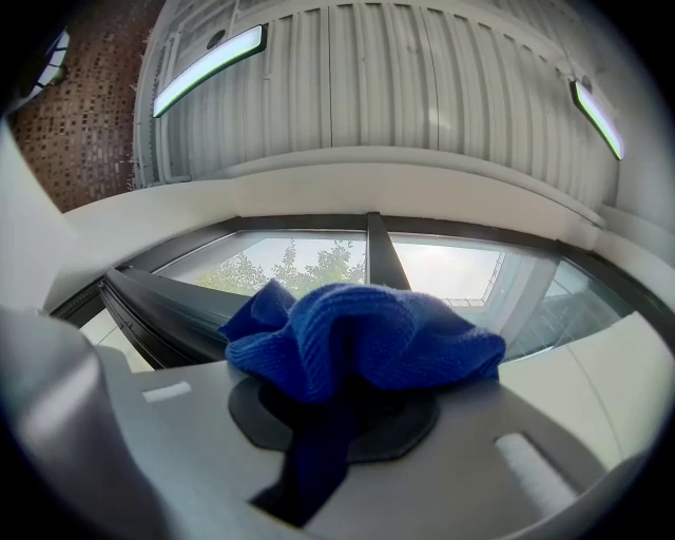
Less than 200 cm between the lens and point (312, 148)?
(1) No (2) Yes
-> (2)
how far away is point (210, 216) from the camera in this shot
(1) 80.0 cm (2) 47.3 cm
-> (1)
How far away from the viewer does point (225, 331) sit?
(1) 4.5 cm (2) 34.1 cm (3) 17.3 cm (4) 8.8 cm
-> (4)
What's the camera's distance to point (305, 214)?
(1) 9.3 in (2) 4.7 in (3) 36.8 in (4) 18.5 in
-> (3)
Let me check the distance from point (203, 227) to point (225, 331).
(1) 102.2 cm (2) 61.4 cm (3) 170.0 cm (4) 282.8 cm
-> (1)
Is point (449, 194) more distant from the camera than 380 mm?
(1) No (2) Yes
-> (2)
